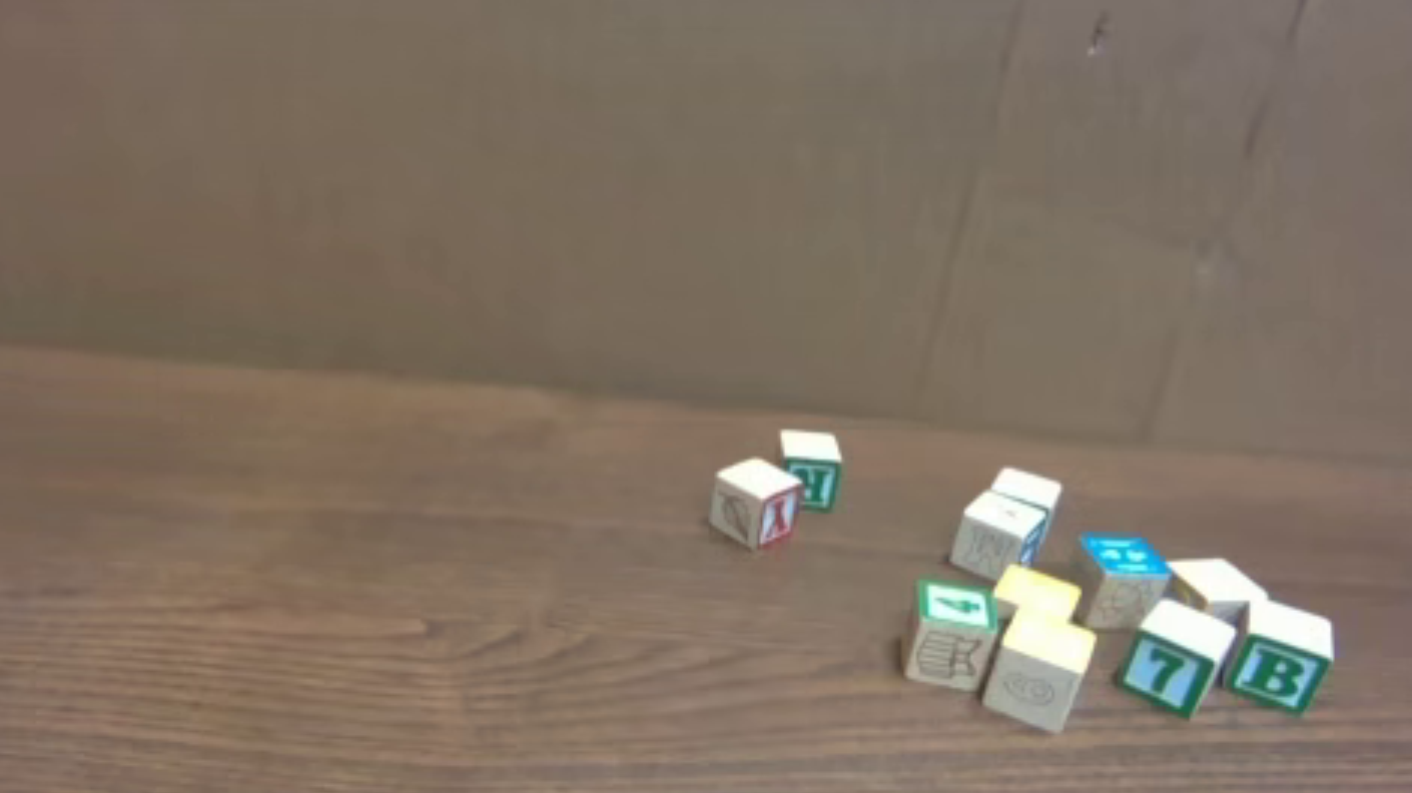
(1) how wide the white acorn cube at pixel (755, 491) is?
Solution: Best guess: 4.2 cm.
